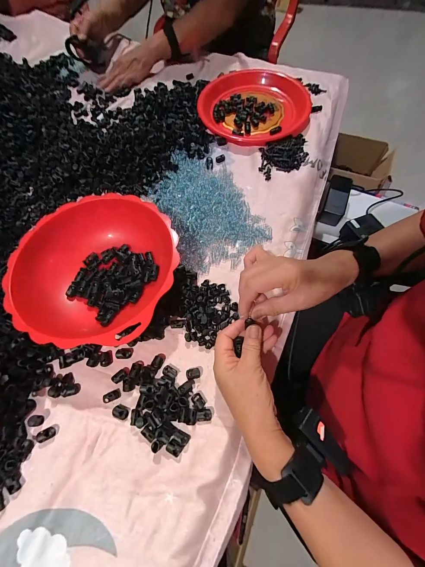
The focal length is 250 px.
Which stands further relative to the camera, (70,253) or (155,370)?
(70,253)

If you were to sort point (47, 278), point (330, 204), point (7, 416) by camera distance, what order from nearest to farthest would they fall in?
point (7, 416) < point (47, 278) < point (330, 204)

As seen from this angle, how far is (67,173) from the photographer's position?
0.494 m

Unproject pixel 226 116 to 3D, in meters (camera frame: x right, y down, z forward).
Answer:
(0.034, -0.407, 0.599)

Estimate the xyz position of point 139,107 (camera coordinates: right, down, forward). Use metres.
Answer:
(-0.179, -0.433, 0.604)

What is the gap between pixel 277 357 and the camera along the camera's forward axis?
37.8 centimetres

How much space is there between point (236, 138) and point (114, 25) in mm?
889

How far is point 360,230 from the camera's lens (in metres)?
0.594

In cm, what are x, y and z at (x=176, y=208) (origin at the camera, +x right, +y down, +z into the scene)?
(-6.8, -14.3, 46.7)

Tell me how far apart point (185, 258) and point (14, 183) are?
1.329ft

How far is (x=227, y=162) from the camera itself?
537 millimetres

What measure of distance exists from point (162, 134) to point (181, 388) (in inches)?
19.93

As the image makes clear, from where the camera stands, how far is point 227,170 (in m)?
0.526

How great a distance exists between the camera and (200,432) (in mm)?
325

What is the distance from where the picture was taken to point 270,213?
0.472m

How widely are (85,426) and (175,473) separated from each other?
0.135 meters

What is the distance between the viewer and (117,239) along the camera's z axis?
0.430 metres

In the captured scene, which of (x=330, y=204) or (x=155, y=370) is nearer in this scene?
(x=155, y=370)

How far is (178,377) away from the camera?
35.4 cm

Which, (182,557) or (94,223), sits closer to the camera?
(182,557)

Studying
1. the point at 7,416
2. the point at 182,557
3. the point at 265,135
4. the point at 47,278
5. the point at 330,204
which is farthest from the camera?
the point at 330,204

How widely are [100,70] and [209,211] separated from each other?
0.611 m

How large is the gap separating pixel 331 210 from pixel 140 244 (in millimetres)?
489
